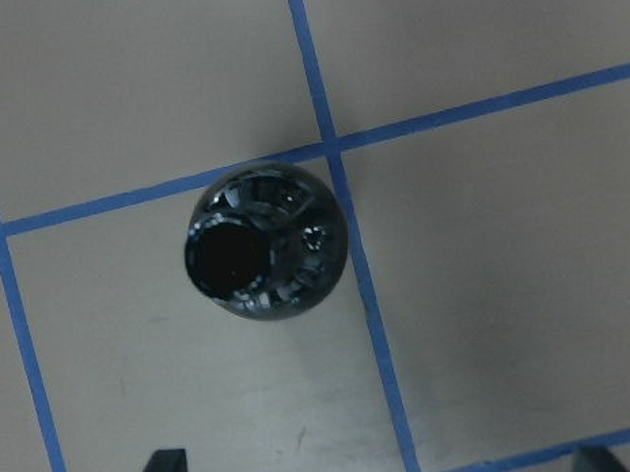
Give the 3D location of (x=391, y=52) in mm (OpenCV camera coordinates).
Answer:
(52, -124, 423)

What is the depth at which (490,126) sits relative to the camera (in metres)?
0.421

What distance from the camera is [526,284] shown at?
1.388 ft

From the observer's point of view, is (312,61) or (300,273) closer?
(300,273)

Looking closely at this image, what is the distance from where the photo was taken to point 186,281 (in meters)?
0.435

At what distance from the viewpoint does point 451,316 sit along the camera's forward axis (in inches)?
16.79

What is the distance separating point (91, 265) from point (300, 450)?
194 mm

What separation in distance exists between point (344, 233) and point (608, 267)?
22.7 centimetres

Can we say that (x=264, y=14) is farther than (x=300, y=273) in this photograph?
Yes

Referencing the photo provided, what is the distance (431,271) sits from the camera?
0.426 metres

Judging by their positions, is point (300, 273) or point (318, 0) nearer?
point (300, 273)

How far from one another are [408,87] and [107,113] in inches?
8.11

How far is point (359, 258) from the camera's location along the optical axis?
0.429 meters

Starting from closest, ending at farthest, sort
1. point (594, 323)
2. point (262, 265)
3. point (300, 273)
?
point (262, 265) < point (300, 273) < point (594, 323)

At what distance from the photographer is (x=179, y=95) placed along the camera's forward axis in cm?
43.2

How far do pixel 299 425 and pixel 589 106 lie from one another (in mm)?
293

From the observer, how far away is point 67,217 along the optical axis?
43.9cm

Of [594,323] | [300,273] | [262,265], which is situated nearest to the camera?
[262,265]

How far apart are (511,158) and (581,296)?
4.15 inches

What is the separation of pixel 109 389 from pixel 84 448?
45 millimetres

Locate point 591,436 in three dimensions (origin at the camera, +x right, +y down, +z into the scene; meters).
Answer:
(0.189, 0.137, 0.425)

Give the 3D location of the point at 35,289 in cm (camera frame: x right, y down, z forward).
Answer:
(-19.4, 3.7, 44.1)

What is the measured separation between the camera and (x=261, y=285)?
18.2 cm
